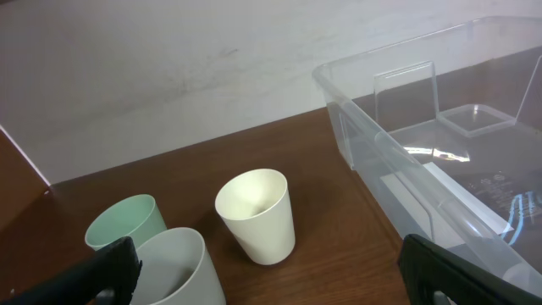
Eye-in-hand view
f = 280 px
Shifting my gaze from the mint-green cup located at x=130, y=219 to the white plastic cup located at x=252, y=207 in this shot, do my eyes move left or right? right
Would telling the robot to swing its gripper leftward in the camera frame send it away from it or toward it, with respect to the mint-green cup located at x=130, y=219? toward it
